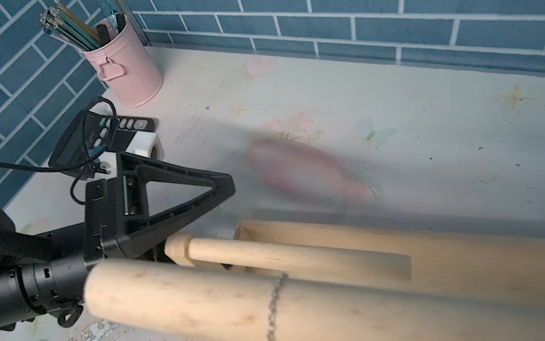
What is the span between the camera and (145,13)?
2.201 ft

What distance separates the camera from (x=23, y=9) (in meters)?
0.534

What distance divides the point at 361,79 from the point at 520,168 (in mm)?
205

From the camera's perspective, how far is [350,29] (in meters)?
0.501

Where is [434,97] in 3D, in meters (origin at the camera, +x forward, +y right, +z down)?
(0.433, 0.192, -0.082)

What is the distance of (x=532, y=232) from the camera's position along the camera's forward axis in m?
0.323

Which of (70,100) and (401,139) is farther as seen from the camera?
(70,100)

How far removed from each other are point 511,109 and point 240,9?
39.7 centimetres

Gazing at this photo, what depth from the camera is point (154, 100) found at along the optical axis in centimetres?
57.8

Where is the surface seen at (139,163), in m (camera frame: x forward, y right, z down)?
(0.223, -0.095, -0.004)

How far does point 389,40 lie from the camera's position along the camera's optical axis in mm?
490

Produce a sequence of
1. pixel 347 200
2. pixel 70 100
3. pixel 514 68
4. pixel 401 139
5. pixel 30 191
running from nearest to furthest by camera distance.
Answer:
1. pixel 347 200
2. pixel 401 139
3. pixel 514 68
4. pixel 30 191
5. pixel 70 100

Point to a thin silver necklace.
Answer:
(273, 317)

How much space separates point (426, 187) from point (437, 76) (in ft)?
0.512

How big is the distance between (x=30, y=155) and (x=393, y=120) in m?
0.648

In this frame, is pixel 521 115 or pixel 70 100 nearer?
pixel 521 115

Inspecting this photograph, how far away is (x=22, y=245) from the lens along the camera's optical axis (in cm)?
18.3

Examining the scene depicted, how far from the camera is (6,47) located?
1.715 ft
